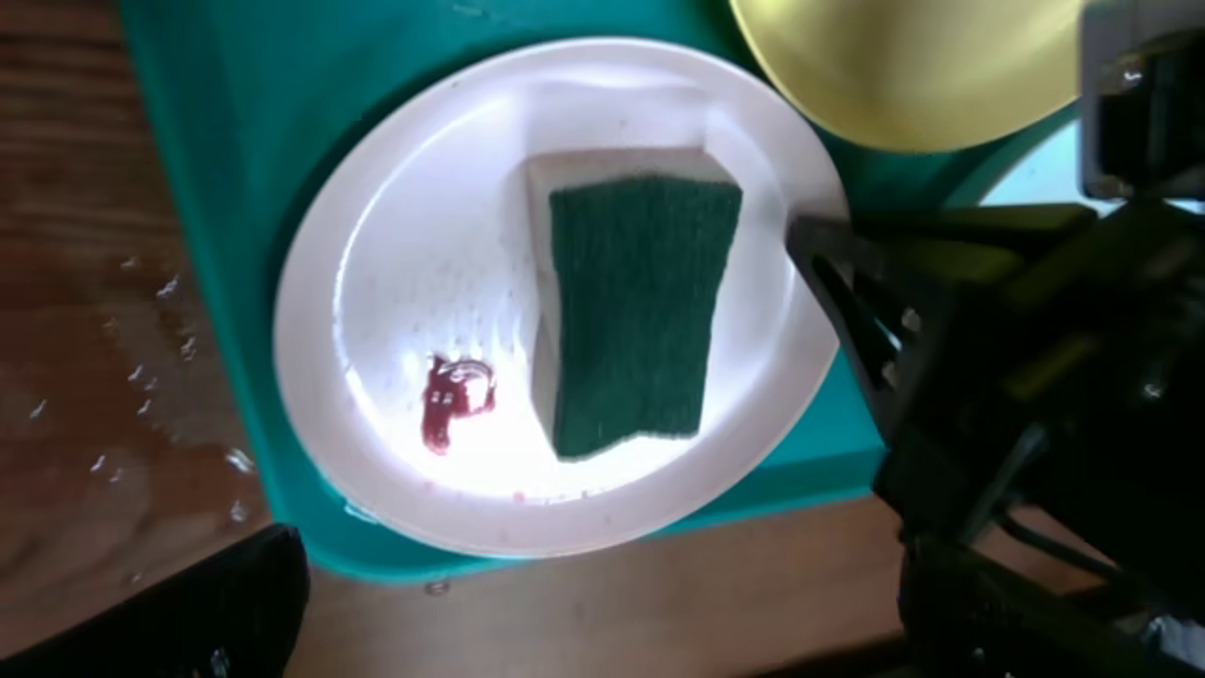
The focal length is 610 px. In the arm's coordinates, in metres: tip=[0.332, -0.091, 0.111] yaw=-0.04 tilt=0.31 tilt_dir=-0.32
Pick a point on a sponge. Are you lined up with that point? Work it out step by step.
Sponge: pixel (646, 225)
Spot straight below the gripper: (493, 260)
Gap right in the picture ~ 0.038 m
Gap up in the picture ~ 0.019 m
Picture right, in the arm's axes = (cos(yaw), sin(yaw)) = (cos(-0.04), sin(-0.04)) = (0.999, -0.040)
Picture up, in the arm's axes = (-sin(yaw), cos(yaw)) = (0.040, 0.999)
Move = gap right * picture right + gap up * picture up = 0.038 * (0.999, -0.040) + 0.019 * (0.040, 0.999) = (0.039, 0.017) m
Target = tip + move = (0.332, -0.091) + (0.039, 0.017) = (0.371, -0.074) m
Length of the move = sqrt(0.039**2 + 0.017**2) = 0.043 m
Lined up (within 0.02 m)? 0.043 >= 0.02, so no
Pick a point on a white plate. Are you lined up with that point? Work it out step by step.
White plate: pixel (407, 281)
Spot straight below the gripper: (493, 260)
Gap right in the picture ~ -0.027 m
Gap up in the picture ~ -0.004 m
Picture right, in the arm's axes = (cos(yaw), sin(yaw)) = (cos(-0.04), sin(-0.04)) = (0.999, -0.040)
Picture up, in the arm's axes = (-sin(yaw), cos(yaw)) = (0.040, 0.999)
Move = gap right * picture right + gap up * picture up = -0.027 * (0.999, -0.040) + (-0.004) * (0.040, 0.999) = (-0.027, -0.003) m
Target = tip + move = (0.332, -0.091) + (-0.027, -0.003) = (0.305, -0.094) m
Length of the move = sqrt((-0.027)**2 + (-0.003)**2) = 0.027 m
Lined up (within 0.02 m)? 0.027 >= 0.02, so no
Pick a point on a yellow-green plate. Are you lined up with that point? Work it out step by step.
Yellow-green plate: pixel (923, 76)
Spot straight below the gripper: (493, 260)
Gap right in the picture ~ 0.144 m
Gap up in the picture ~ 0.051 m
Picture right, in the arm's axes = (cos(yaw), sin(yaw)) = (cos(-0.04), sin(-0.04)) = (0.999, -0.040)
Picture up, in the arm's axes = (-sin(yaw), cos(yaw)) = (0.040, 0.999)
Move = gap right * picture right + gap up * picture up = 0.144 * (0.999, -0.040) + 0.051 * (0.040, 0.999) = (0.146, 0.045) m
Target = tip + move = (0.332, -0.091) + (0.146, 0.045) = (0.478, -0.046) m
Length of the move = sqrt(0.146**2 + 0.045**2) = 0.153 m
Lined up (within 0.02 m)? 0.153 >= 0.02, so no
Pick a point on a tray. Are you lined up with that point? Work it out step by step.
Tray: pixel (273, 76)
Spot straight below the gripper: (493, 260)
Gap right in the picture ~ -0.050 m
Gap up in the picture ~ 0.055 m
Picture right, in the arm's axes = (cos(yaw), sin(yaw)) = (cos(-0.04), sin(-0.04)) = (0.999, -0.040)
Picture up, in the arm's axes = (-sin(yaw), cos(yaw)) = (0.040, 0.999)
Move = gap right * picture right + gap up * picture up = -0.050 * (0.999, -0.040) + 0.055 * (0.040, 0.999) = (-0.048, 0.057) m
Target = tip + move = (0.332, -0.091) + (-0.048, 0.057) = (0.284, -0.034) m
Length of the move = sqrt((-0.048)**2 + 0.057**2) = 0.075 m
Lined up (within 0.02 m)? 0.075 >= 0.02, so no
